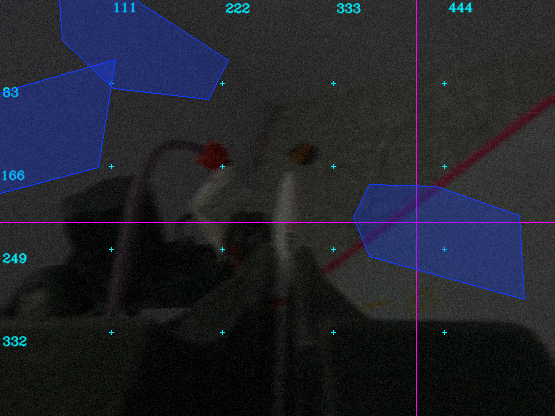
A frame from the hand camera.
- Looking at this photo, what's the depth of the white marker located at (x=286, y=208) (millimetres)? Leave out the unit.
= 159
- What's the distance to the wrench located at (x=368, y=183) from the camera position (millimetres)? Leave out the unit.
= 685
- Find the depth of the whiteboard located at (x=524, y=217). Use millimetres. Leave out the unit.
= 304
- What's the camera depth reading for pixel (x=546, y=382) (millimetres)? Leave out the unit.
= 32
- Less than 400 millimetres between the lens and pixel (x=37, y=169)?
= No
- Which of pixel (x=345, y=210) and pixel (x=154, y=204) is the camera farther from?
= pixel (x=345, y=210)
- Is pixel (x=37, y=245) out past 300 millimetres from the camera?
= Yes
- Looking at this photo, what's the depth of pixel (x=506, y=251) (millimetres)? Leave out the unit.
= 317
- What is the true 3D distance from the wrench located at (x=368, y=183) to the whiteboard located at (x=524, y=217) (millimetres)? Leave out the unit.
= 387
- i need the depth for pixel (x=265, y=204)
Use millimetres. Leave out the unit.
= 862
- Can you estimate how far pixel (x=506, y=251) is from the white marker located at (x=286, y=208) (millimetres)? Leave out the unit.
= 255
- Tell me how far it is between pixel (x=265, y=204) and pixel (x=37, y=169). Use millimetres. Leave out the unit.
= 435
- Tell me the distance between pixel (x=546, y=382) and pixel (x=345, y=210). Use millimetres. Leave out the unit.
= 678
